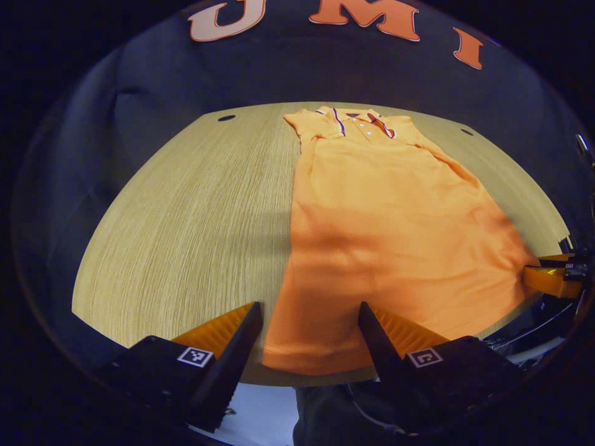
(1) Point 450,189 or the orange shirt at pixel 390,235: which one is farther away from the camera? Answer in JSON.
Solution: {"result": "point 450,189"}
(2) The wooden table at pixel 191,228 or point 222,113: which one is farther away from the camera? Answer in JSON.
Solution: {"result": "point 222,113"}
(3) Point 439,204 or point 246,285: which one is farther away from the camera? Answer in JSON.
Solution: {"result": "point 439,204"}
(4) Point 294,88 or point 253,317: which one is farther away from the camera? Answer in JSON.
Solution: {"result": "point 294,88"}
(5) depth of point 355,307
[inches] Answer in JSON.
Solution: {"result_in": 5.4}
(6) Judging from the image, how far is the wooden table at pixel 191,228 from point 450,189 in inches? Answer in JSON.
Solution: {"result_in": 13.6}
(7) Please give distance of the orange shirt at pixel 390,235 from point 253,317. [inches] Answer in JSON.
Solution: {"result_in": 5.7}
